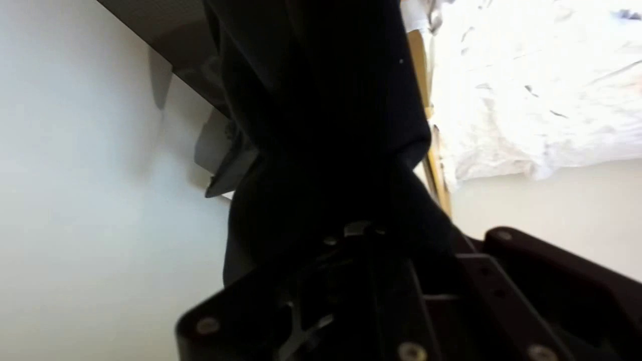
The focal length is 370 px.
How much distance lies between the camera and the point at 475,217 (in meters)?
2.17

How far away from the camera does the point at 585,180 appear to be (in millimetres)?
2059

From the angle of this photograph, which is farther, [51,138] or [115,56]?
[115,56]

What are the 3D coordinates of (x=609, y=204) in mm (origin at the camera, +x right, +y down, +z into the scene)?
(1535, 127, 1972)

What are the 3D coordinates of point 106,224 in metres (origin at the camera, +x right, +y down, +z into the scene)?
(-1.077, 0.215, 1.833)

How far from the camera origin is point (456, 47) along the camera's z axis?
1.26 metres

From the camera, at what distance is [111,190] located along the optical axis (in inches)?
73.17

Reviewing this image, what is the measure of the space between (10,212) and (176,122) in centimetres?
102.2

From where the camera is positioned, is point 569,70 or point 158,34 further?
point 158,34

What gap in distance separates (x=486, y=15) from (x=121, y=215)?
187.0 cm

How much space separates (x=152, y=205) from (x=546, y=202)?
223.3 cm

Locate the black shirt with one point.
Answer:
[321, 111]

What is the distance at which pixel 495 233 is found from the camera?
12.4cm

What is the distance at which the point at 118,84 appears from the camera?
1.89 meters

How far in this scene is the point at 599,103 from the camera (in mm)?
1618

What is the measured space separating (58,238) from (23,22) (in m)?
0.90

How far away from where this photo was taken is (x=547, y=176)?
2.13 m

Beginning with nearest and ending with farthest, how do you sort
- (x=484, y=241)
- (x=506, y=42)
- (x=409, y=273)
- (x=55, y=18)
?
(x=409, y=273) < (x=484, y=241) < (x=506, y=42) < (x=55, y=18)
